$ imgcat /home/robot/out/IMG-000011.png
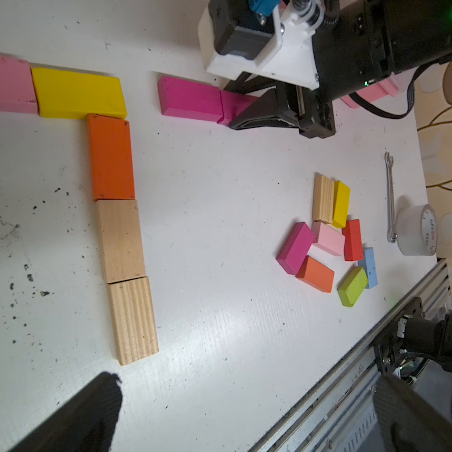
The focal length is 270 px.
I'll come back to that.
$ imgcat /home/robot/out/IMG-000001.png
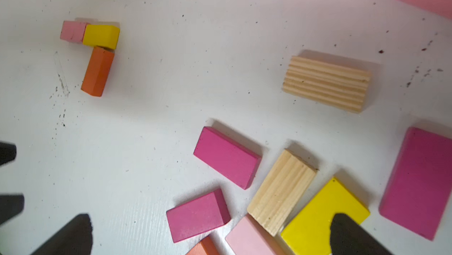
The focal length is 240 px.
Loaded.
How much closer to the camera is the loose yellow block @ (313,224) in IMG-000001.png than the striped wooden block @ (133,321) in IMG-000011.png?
2.7cm
